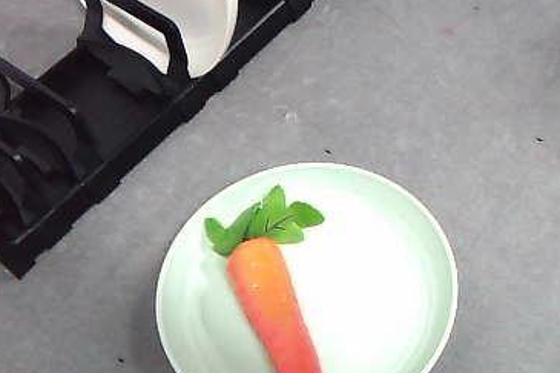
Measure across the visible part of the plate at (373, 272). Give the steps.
Actual size ~ 20.0 cm
Edges: (171, 360), (441, 232)
Apparent size = sqrt((441 - 171)**2 + (360 - 232)**2) = 299 px
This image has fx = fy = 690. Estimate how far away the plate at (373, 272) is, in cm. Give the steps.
Distance from the camera = focal length * actual size / apparent size = 690 * 20.0 / 299 = 46.2 cm
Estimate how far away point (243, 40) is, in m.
0.577
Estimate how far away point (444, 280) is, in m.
0.477
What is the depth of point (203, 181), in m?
0.542
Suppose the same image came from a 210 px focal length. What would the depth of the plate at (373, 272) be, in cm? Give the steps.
Distance from the camera = focal length * actual size / apparent size = 210 * 20.0 / 299 = 14.0 cm
